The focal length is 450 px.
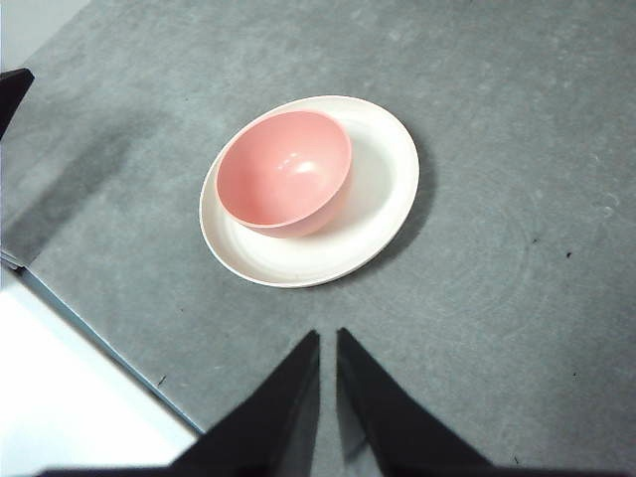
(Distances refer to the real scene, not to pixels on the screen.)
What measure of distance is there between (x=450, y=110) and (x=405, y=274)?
0.171 m

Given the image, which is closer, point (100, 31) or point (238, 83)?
point (238, 83)

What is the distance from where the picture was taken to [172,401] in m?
0.356

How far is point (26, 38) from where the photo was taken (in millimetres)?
673

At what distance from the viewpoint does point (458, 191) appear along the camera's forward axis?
1.230 feet

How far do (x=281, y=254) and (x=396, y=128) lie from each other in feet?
0.493

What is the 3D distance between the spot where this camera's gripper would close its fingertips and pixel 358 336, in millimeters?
222

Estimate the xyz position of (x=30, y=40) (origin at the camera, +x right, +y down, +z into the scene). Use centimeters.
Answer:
(-44.8, -29.9, 67.8)

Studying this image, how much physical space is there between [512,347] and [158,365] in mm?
276

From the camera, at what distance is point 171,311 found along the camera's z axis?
0.396 metres

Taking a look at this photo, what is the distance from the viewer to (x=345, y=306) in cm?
35.3

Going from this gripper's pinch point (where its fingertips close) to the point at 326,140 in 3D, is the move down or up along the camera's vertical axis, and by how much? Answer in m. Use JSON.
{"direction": "up", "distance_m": 0.113}

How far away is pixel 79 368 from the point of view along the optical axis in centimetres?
39.2

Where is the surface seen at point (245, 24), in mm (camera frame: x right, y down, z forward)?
(-101, -270, 570)

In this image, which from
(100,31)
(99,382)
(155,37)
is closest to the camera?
(99,382)

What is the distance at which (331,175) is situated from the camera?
393mm

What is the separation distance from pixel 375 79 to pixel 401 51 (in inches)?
1.75

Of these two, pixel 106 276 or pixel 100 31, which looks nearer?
pixel 106 276

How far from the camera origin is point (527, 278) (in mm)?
327

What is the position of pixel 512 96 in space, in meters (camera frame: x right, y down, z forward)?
(0.169, -0.128, 0.409)

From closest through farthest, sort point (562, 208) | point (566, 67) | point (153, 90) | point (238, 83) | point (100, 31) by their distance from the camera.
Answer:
point (562, 208)
point (566, 67)
point (238, 83)
point (153, 90)
point (100, 31)

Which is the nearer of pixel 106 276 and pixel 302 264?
pixel 302 264

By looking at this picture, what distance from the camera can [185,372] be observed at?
14.35 inches

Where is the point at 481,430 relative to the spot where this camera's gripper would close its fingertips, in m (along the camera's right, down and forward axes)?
(0.099, 0.095, 0.167)

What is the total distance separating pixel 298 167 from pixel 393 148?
0.286 ft

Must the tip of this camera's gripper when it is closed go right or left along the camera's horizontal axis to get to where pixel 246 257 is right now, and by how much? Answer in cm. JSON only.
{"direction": "left", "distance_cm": 7.1}

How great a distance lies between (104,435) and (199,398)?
8.2cm
